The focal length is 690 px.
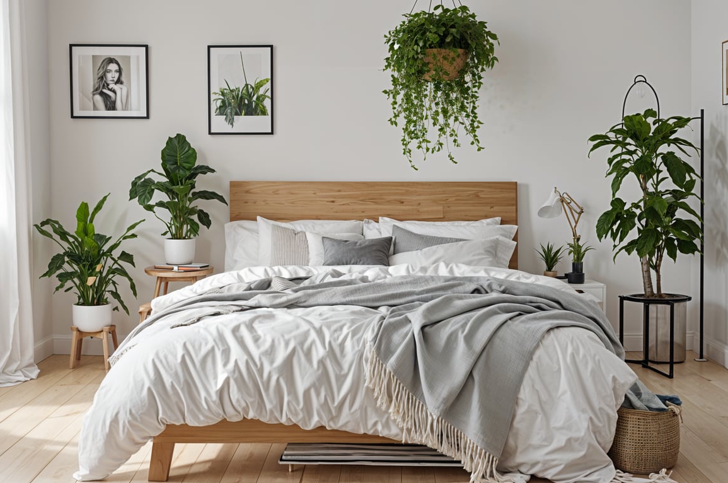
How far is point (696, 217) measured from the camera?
167 inches

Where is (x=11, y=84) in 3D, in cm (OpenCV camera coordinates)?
(-211, -93, 413)

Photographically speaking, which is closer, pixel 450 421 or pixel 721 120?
pixel 450 421

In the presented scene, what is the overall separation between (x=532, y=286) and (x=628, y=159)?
164cm

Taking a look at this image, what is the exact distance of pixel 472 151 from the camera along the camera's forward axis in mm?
4873

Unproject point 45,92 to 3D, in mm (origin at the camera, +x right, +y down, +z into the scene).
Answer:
(-2219, -1039, 4821)

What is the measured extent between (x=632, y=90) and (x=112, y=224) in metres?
3.80

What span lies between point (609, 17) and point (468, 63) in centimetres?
116

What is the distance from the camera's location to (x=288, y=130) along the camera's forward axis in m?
4.89

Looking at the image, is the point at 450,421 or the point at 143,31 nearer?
the point at 450,421

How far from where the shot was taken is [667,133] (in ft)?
13.7

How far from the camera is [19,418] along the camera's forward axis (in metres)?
3.43

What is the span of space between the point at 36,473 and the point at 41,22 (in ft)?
10.8

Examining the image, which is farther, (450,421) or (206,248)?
(206,248)

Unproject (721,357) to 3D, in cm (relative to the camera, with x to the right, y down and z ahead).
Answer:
(229, 74, 442)

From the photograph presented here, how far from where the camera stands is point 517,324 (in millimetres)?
2725

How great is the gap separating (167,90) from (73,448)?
2.71m

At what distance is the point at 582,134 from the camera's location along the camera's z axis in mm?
4863

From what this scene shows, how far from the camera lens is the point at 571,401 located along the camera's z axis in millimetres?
2512

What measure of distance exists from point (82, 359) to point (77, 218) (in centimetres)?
103

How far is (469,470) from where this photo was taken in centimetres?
257
